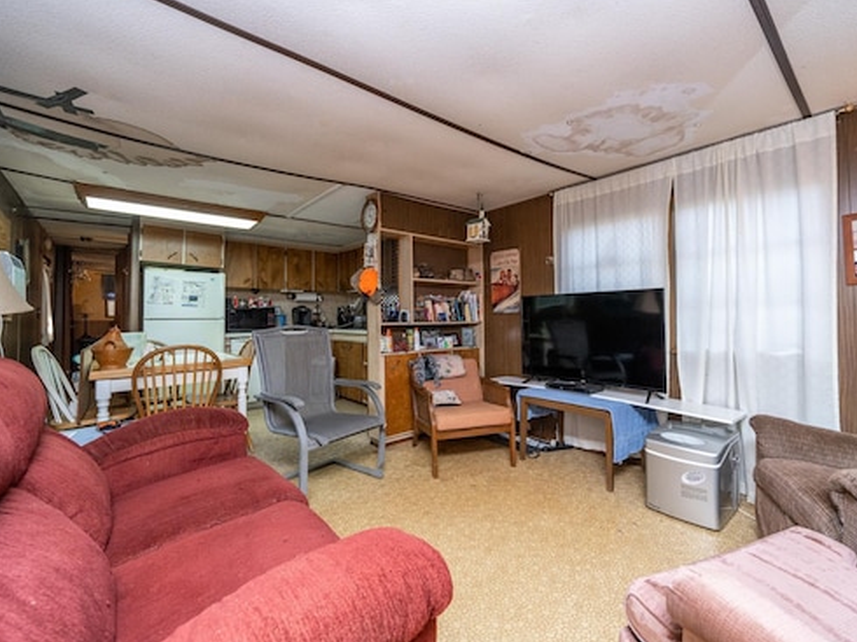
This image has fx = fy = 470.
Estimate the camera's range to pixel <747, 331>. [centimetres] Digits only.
233.8
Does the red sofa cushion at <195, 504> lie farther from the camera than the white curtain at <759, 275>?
No.
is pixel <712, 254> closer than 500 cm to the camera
Yes.
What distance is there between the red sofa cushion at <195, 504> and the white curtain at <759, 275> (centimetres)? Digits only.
256.6
